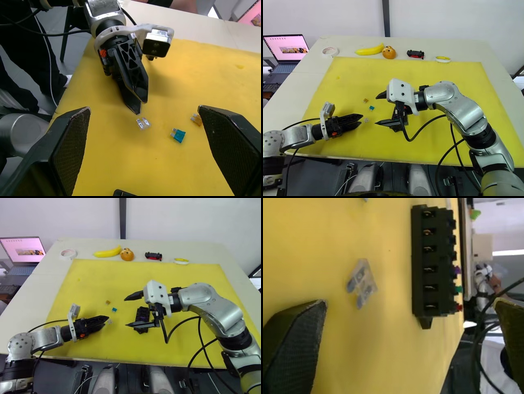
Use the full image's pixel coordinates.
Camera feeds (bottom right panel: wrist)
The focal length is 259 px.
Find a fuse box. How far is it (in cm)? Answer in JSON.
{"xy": [436, 264], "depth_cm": 21.2}
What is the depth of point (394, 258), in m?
0.178
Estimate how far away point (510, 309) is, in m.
0.088
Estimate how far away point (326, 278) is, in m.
0.098
